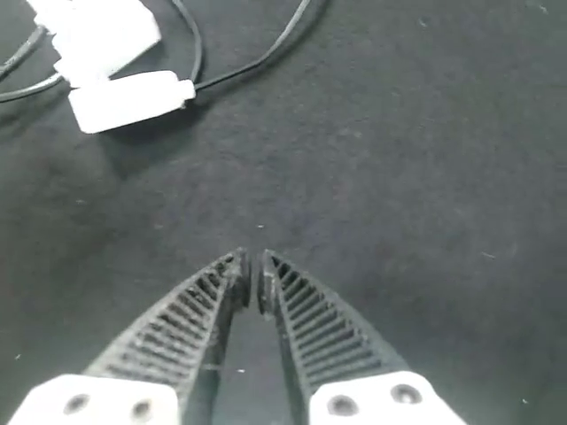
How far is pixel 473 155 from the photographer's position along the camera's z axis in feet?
0.686

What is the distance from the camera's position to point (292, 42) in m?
0.234

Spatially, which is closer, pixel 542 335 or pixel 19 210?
pixel 542 335

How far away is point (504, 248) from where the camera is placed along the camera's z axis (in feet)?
0.634

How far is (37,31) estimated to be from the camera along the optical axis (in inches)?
8.89

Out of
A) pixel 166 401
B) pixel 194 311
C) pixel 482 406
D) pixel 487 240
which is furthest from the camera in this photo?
pixel 487 240

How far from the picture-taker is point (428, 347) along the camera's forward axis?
18.0 cm

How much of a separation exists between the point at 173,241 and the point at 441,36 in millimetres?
189

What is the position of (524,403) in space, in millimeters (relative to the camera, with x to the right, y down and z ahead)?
(105, 84, 172)

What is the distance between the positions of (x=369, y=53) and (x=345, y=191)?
86 mm

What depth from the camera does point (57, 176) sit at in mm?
211

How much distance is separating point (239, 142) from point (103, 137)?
0.242ft

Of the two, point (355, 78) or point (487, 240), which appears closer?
point (487, 240)

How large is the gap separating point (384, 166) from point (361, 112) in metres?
0.034

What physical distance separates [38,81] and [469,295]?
0.836ft

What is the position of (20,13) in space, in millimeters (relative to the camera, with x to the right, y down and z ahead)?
(-158, -118, 246)

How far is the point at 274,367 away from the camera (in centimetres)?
17.9

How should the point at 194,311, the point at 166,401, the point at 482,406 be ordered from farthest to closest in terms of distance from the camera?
the point at 482,406, the point at 194,311, the point at 166,401

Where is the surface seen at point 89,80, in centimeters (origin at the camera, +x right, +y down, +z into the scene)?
(-10.3, -6.9, 22.2)

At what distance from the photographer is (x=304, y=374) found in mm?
82

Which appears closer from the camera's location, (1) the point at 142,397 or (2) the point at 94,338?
(1) the point at 142,397

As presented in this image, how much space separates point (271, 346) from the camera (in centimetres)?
18.2
